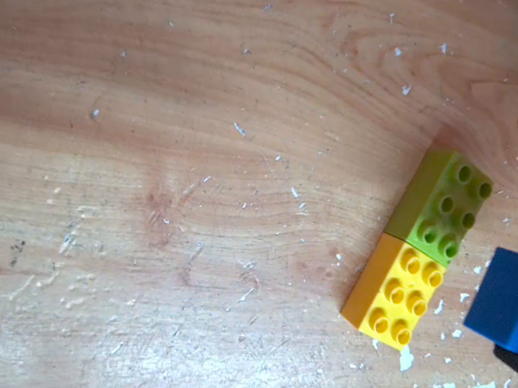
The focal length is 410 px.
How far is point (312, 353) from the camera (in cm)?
22.6
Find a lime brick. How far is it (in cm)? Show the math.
Location: (432, 219)
Opposite edges: (408, 185), (474, 222)
Apparent size = sqrt((474 - 408)**2 + (222 - 185)**2) = 76 px
Actual size ~ 3.7 cm
Depth = focal length * actual size / apparent size = 410 * 3.7 / 76 = 20.0 cm
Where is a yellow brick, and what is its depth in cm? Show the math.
Location: (400, 280)
Opposite edges: (370, 336), (415, 249)
Apparent size = sqrt((415 - 370)**2 + (336 - 249)**2) = 98 px
Actual size ~ 4.6 cm
Depth = focal length * actual size / apparent size = 410 * 4.6 / 98 = 19.2 cm
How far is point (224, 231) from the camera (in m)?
0.20
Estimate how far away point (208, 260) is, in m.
0.20
